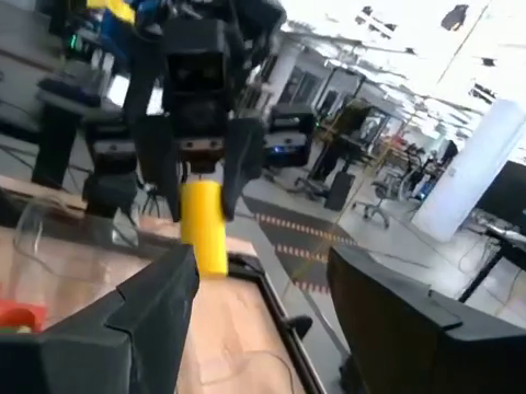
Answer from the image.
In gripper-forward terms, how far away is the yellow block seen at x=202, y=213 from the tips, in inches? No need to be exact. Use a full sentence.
The approach depth from the fingertips to the yellow block seen at x=202, y=213 is about 4 inches.
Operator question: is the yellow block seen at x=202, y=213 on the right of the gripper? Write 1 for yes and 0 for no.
0
